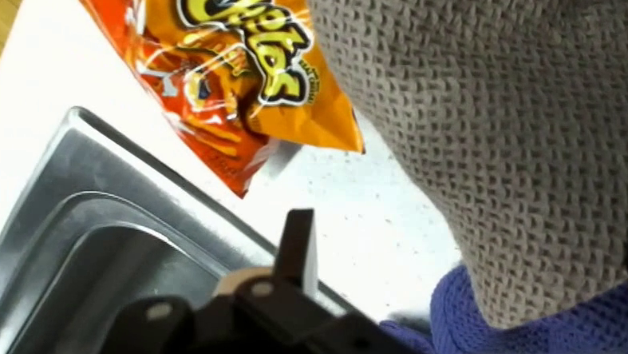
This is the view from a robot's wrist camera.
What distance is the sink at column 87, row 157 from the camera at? 326 mm
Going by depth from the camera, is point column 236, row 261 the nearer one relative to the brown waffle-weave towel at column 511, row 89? Nope
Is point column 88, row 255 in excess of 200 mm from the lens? Yep
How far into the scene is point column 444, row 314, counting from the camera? 271 mm
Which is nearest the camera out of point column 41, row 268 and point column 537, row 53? Point column 537, row 53
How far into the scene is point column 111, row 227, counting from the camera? 365 mm
